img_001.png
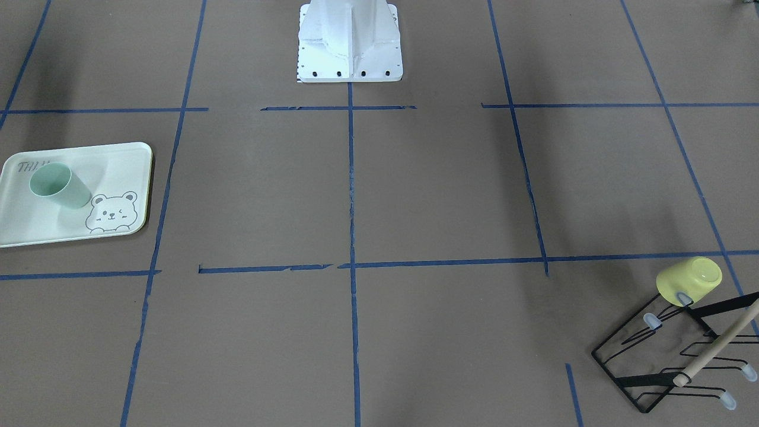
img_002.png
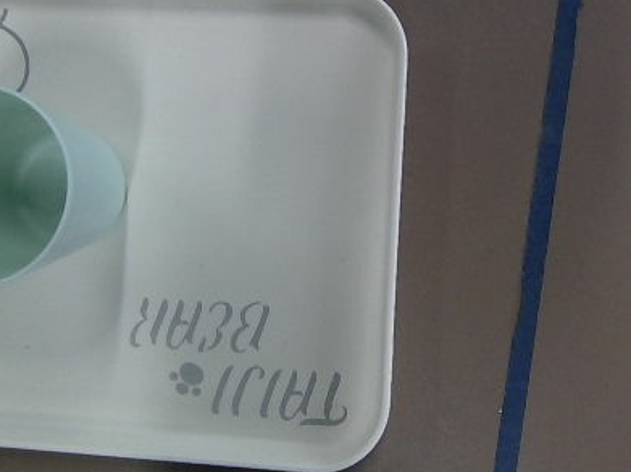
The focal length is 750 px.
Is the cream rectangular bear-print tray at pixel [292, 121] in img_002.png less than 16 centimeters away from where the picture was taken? Nope
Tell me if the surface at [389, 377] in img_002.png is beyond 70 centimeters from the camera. Nope
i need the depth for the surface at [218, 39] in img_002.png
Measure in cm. Seen from the camera, the surface at [218, 39] in img_002.png lies at a depth of 35.1 centimeters.
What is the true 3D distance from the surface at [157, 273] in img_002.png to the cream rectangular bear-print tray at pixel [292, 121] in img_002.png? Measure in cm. The distance separating the surface at [157, 273] in img_002.png and the cream rectangular bear-print tray at pixel [292, 121] in img_002.png is roughly 9.7 centimeters.
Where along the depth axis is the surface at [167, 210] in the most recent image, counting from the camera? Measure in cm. The camera depth at the surface at [167, 210] in the most recent image is 35.8 centimeters.
